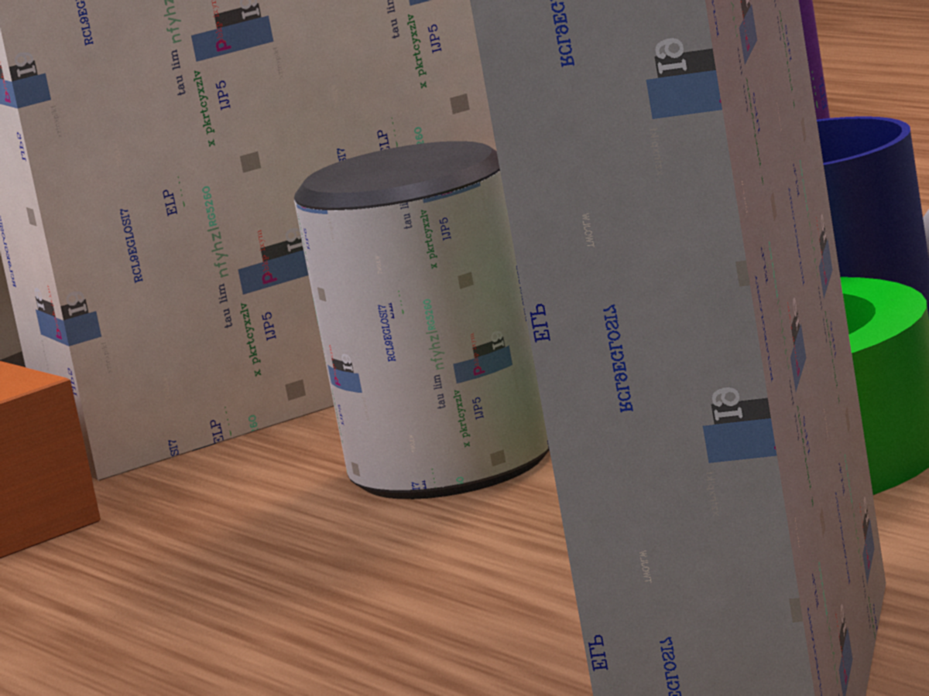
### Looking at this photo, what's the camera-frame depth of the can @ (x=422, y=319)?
Estimated at 110.2 cm.

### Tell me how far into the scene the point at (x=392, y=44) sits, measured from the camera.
Its depth is about 124.2 cm.

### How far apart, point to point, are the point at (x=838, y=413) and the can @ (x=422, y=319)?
Estimated: 23.5 cm.

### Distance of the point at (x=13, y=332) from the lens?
It's 139.8 cm away.

